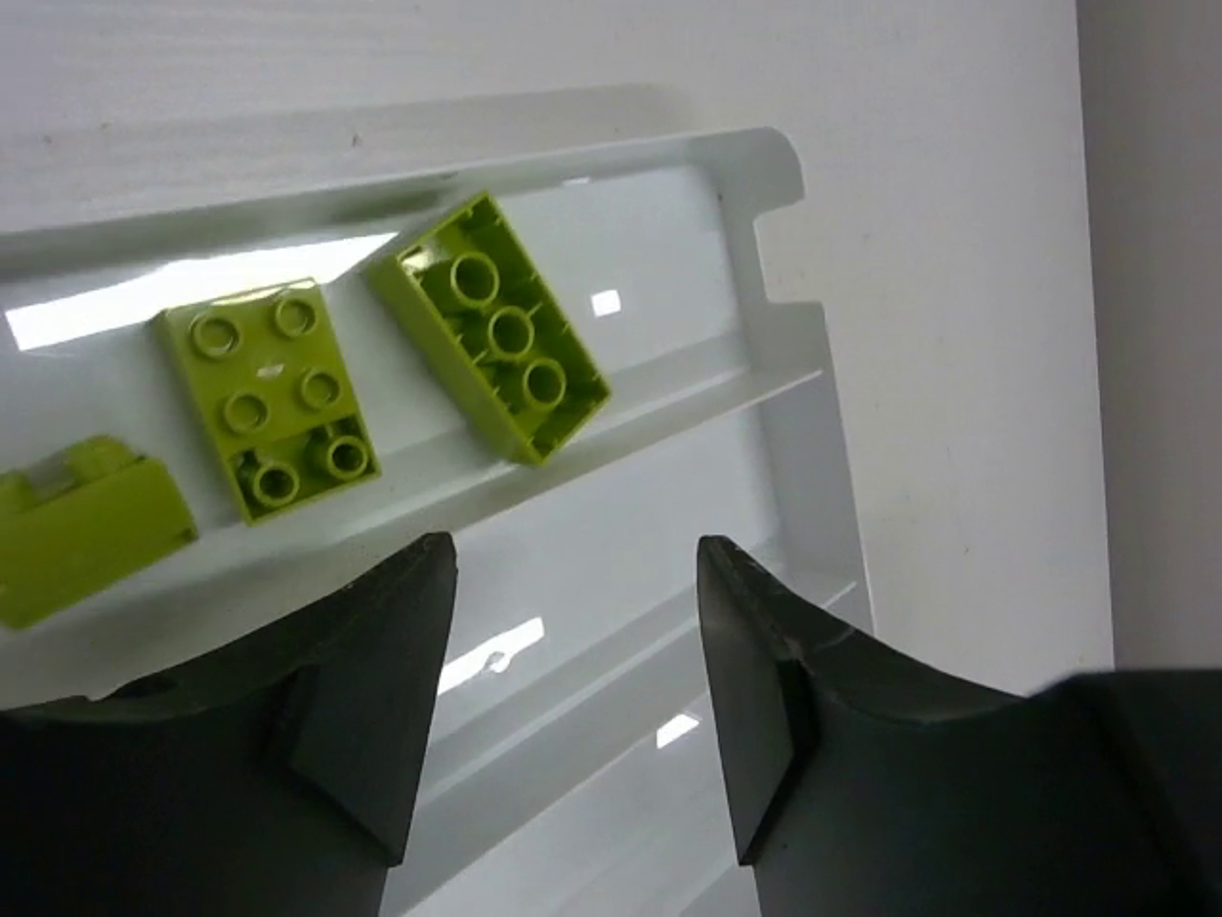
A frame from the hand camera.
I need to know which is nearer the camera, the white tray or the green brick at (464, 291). The green brick.
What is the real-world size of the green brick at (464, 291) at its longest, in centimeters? 6.3 cm.
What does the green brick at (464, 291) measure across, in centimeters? 3.6 cm.
